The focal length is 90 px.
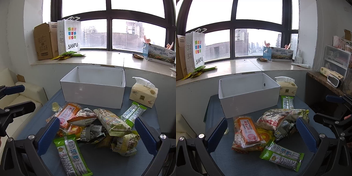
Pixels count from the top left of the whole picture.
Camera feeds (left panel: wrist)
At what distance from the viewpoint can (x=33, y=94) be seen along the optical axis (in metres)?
0.866

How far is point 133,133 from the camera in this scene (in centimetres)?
21.9

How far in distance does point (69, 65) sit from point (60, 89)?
18.3 centimetres

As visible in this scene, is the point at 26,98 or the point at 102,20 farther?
the point at 26,98

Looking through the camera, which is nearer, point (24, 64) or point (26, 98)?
point (24, 64)

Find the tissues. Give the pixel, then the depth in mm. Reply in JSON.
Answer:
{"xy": [143, 93], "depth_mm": 360}

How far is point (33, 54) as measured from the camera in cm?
82.0

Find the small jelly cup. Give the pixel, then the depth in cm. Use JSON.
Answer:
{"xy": [55, 107], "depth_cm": 41.7}

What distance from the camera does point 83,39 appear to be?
105.6cm

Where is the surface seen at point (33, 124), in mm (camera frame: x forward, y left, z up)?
(337, 255, -164)

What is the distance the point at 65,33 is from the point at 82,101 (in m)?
0.735

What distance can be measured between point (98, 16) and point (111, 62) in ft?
2.371

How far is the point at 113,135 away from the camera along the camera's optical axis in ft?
0.600

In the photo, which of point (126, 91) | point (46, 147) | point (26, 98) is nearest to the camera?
point (46, 147)

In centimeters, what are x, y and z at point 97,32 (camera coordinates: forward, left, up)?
(93.9, -10.4, 67.6)

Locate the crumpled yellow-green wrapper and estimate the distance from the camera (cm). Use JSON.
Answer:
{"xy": [125, 144], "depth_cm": 19.6}

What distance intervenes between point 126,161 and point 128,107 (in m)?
0.256

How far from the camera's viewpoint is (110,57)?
69.5cm

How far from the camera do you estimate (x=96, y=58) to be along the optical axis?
0.670m

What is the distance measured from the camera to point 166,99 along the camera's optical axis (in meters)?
0.450
